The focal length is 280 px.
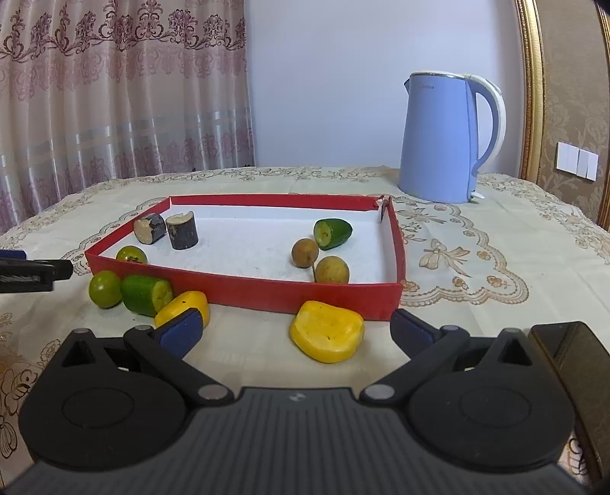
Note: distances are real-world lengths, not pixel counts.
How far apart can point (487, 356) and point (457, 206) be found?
0.430 m

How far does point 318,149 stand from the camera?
1222mm

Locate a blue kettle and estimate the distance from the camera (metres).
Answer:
(450, 137), 0.398 metres

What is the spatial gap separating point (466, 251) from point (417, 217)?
0.104 metres

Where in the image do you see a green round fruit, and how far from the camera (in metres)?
[132, 254], 0.244 metres

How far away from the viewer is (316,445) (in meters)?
0.041

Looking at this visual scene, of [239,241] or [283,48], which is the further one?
[283,48]

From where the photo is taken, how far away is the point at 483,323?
182mm

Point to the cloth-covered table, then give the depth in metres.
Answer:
[477,267], 0.254 metres

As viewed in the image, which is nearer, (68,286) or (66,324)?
(66,324)

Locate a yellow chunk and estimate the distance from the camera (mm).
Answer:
[326,330], 171 mm

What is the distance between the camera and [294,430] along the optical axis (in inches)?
1.78

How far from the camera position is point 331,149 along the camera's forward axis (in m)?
1.191

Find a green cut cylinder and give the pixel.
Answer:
[147, 289]

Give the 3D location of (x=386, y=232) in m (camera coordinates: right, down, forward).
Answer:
(0.100, -0.010, 0.303)

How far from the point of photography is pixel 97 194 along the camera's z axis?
604 millimetres

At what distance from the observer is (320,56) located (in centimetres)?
102.5

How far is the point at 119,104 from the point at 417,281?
1134 mm

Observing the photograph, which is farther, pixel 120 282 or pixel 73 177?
pixel 73 177

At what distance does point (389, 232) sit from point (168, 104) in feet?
3.502

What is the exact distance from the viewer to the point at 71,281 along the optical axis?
0.251 meters

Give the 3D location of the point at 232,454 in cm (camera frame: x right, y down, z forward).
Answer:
(-1.1, 3.7, 3.8)
